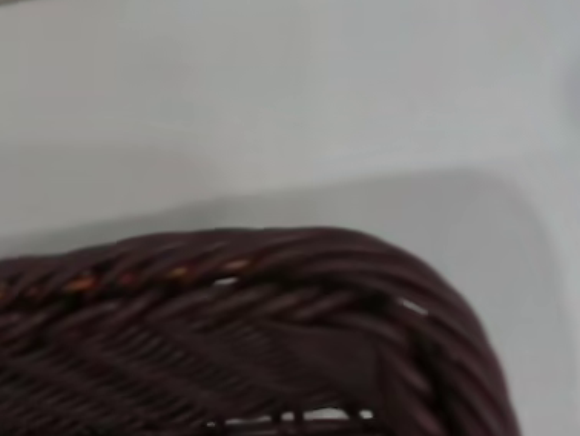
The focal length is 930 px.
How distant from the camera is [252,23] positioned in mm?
378

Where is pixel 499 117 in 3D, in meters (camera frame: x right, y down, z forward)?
(0.075, -0.036, 0.345)

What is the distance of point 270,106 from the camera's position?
36.6 centimetres

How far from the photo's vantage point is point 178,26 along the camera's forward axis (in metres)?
0.385

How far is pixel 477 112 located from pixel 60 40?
0.176 meters

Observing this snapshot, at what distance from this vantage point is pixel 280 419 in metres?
0.310

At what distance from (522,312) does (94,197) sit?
0.170 meters

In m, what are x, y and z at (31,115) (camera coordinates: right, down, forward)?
(-0.109, -0.043, 0.388)

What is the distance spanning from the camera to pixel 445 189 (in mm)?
342

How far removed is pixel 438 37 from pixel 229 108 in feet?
0.273

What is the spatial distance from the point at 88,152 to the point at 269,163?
3.02 inches

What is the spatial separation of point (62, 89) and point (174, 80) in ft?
0.163

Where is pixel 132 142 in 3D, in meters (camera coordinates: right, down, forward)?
(-0.064, -0.031, 0.374)

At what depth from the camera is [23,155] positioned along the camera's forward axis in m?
0.383

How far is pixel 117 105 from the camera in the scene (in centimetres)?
38.0

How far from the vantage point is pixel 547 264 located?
0.328m

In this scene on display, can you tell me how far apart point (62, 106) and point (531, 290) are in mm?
201

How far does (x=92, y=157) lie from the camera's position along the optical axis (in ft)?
1.234
